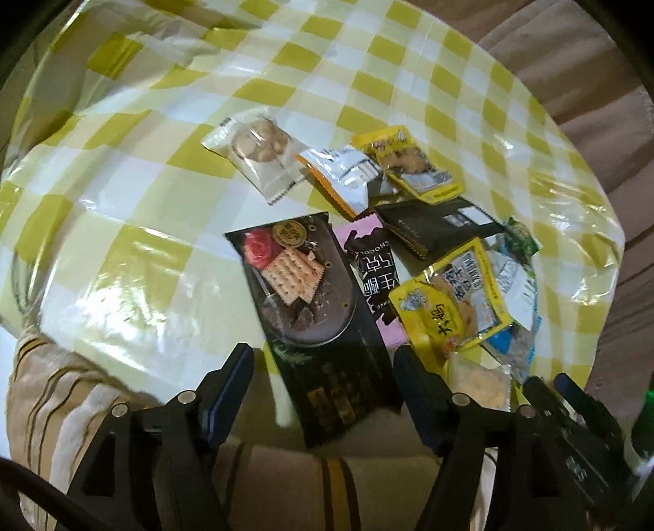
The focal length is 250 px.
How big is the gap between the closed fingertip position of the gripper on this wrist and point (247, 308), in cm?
4.5

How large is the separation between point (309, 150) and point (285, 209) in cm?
4.7

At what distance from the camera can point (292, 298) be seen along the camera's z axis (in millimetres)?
128

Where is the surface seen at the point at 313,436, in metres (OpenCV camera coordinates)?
(-0.004, 0.079, 0.111)

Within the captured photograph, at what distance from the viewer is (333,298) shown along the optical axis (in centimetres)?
13.4

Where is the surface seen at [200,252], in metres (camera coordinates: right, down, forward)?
(-0.071, -0.017, 0.134)

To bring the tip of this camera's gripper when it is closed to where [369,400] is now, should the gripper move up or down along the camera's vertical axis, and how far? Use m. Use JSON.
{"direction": "down", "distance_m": 0.029}

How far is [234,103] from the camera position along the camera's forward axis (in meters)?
0.187

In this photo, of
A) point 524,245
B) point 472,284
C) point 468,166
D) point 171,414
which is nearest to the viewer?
point 171,414

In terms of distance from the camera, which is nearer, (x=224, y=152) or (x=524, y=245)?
(x=224, y=152)

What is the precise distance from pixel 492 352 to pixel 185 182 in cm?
27.0

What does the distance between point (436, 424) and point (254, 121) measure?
0.682 ft

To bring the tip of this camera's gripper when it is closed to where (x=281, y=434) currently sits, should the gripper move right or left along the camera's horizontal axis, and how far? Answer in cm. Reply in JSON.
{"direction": "left", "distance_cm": 2.1}

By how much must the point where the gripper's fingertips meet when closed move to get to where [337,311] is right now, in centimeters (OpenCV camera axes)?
(0.8, -1.9, 0.2)

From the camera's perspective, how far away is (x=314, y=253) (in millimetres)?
140

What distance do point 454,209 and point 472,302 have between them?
3.16 inches

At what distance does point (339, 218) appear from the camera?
170 mm

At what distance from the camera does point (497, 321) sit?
0.154m

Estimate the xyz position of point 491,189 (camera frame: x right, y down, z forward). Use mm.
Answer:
(235, -128, 277)

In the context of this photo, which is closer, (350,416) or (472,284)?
(350,416)

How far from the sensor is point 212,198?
14.8cm

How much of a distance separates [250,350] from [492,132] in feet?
1.600

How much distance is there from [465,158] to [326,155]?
0.248 meters

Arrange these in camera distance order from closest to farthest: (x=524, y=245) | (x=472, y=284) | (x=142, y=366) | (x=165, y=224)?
(x=142, y=366) → (x=165, y=224) → (x=472, y=284) → (x=524, y=245)

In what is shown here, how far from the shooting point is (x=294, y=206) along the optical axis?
0.538 ft

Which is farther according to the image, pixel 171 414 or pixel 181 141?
pixel 181 141

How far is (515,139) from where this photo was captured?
12.08 inches
